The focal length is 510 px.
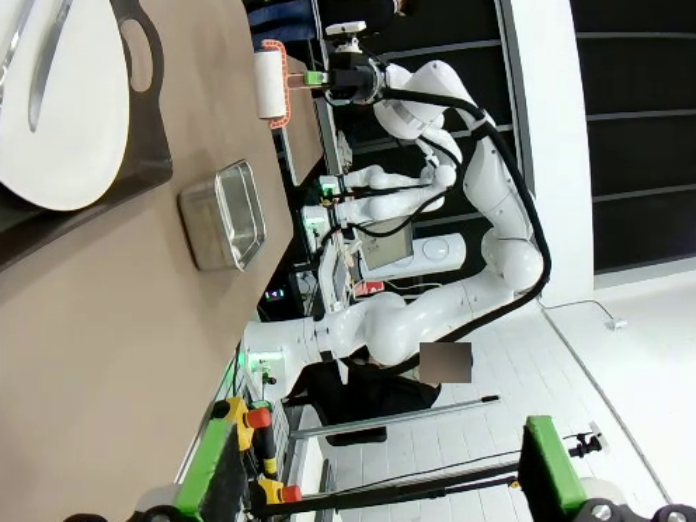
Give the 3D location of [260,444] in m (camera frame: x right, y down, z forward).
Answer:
(-0.189, 0.385, 1.021)

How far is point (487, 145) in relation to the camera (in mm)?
920

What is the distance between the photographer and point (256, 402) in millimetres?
1104

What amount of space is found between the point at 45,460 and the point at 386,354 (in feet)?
2.855

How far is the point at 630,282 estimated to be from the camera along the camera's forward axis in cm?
483.4

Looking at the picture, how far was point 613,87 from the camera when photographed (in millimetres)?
4324

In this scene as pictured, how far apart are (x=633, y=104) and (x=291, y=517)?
16.068 feet

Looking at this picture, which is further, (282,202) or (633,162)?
(633,162)

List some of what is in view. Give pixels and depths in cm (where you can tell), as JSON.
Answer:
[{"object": "pan", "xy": [225, 213]}, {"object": "plate", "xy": [27, 69], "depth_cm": 30.3}]

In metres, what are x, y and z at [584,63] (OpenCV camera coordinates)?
(2.239, -1.928, 4.291)

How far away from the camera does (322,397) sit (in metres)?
2.604

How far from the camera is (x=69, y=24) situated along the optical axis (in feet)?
1.172

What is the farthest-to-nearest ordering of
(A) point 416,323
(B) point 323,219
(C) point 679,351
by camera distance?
(C) point 679,351 > (B) point 323,219 > (A) point 416,323

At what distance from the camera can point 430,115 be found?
0.983 m

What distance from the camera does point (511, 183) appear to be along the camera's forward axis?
0.928 meters

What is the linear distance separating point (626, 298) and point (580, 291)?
20.03 inches

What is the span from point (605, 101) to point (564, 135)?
575 mm

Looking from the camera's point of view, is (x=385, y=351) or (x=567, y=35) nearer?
(x=385, y=351)
